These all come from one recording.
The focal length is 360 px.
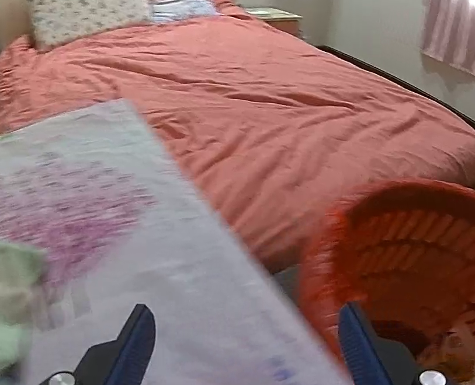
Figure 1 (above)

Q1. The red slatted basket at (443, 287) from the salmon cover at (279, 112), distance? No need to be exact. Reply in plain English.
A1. Somewhere around 728 millimetres.

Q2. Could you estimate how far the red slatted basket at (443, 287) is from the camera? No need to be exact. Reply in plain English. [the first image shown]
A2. About 374 millimetres from the camera.

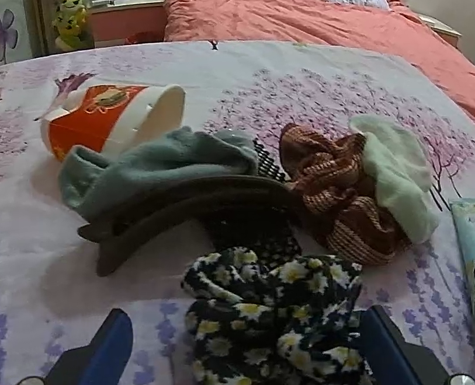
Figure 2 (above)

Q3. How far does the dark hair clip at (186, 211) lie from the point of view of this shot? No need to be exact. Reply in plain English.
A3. Approximately 170 millimetres.

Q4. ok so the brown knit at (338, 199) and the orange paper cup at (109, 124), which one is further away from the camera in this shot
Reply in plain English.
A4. It's the orange paper cup.

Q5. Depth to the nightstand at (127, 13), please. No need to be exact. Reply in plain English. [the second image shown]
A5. 1707 millimetres or so.

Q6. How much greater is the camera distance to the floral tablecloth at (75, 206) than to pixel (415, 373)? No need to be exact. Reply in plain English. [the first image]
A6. The floral tablecloth at (75, 206) is farther by 207 millimetres.

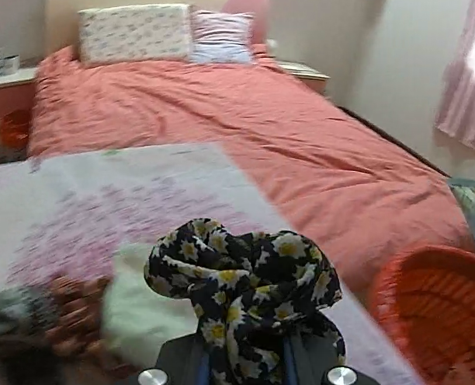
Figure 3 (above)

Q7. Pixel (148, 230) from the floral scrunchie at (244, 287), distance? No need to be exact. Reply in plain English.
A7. 267 millimetres or so.

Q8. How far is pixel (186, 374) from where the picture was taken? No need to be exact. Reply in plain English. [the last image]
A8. Estimated at 79 millimetres.

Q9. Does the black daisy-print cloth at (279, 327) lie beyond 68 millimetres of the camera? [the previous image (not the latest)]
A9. Yes

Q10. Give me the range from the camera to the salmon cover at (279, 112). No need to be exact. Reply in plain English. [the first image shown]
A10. That's 1005 millimetres.

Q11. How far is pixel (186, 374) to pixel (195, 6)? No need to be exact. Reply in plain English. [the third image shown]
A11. Looks like 2394 millimetres.

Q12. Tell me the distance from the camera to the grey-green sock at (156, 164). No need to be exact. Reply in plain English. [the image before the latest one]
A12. Approximately 171 millimetres.

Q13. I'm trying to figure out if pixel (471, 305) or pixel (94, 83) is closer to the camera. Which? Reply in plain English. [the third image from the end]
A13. Should be pixel (471, 305).

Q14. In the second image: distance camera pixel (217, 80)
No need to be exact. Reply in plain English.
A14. 337 millimetres, roughly.

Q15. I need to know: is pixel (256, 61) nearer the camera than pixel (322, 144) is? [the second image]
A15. No

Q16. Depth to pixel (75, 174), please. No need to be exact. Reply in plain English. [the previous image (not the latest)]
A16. It's roughly 156 millimetres from the lens.

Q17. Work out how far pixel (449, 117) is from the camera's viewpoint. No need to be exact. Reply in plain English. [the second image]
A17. 333 millimetres, roughly.

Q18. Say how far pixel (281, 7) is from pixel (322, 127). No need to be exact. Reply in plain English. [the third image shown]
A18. I'd say 1497 millimetres.

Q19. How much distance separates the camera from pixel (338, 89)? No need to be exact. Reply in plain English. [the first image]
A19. 1161 millimetres, roughly.

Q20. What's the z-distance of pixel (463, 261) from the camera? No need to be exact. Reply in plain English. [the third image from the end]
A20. Depth: 350 millimetres.

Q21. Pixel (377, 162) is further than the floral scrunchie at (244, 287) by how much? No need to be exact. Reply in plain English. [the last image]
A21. Something like 1169 millimetres.

